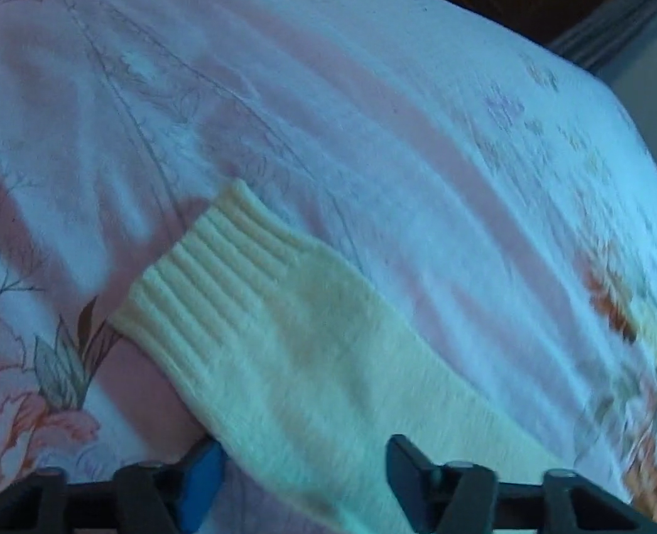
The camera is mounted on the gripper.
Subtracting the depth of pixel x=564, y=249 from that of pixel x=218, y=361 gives -18 centimeters.
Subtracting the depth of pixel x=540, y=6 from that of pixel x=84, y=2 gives -138 centimeters.
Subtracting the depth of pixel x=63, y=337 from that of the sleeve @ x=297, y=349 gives 4 centimeters.
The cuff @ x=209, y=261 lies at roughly 15 centimeters from the camera.
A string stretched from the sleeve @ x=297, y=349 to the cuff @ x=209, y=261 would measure 4 centimeters.
